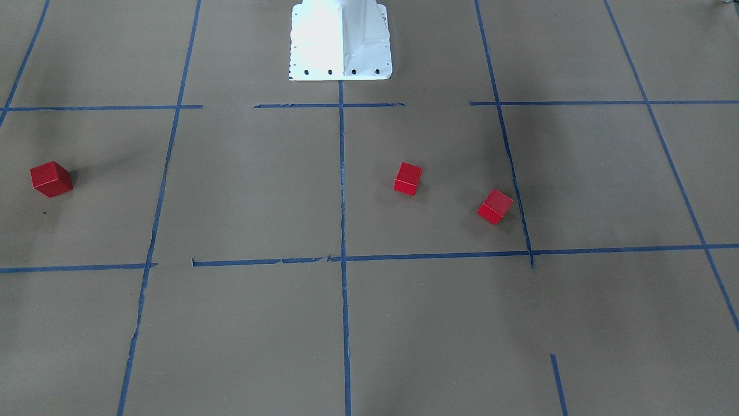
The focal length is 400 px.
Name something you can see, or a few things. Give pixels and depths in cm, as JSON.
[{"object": "red block", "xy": [407, 179], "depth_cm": 86.2}, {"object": "white central pedestal column", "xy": [330, 39], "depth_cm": 100.2}]
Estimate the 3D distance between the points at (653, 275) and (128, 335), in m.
1.071
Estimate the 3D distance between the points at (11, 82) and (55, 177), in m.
0.358
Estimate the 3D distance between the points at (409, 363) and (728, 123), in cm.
102.8
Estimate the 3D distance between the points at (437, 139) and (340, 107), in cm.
25.5
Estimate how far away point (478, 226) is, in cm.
88.1
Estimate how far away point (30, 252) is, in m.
0.812
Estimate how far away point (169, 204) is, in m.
0.870
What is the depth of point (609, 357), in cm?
77.8
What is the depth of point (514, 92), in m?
1.036
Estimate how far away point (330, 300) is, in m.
0.803
